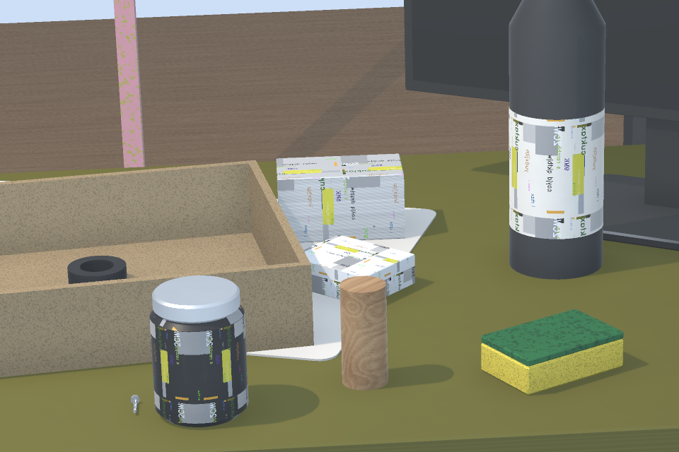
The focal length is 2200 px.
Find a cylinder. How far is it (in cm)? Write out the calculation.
Location: (363, 332)
Edges: (362, 276), (365, 389)
Span in the image = √((365 − 362)² + (389 − 276)²) = 113 px
True span ≈ 9.4 cm
Distance = focal length × true span / span in the image = 2200 × 9.4 / 113 = 183.0 cm
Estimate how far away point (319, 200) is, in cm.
213.8
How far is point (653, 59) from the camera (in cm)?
214.2
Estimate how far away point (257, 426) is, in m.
1.758
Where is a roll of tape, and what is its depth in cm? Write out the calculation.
Location: (96, 269)
Edges: (68, 271), (126, 265)
Span in the image = √((126 − 68)² + (271 − 265)²) = 58 px
True span ≈ 5.4 cm
Distance = focal length × true span / span in the image = 2200 × 5.4 / 58 = 204.8 cm
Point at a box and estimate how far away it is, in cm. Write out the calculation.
Location: (343, 196)
Edges: (278, 200), (404, 195)
Span in the image = √((404 − 278)² + (200 − 195)²) = 126 px
True span ≈ 12.2 cm
Distance = focal length × true span / span in the image = 2200 × 12.2 / 126 = 213.0 cm
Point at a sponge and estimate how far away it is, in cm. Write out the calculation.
Location: (552, 351)
Edges: (484, 371), (622, 331)
Span in the image = √((622 − 484)² + (371 − 331)²) = 144 px
True span ≈ 12.0 cm
Distance = focal length × true span / span in the image = 2200 × 12.0 / 144 = 183.3 cm
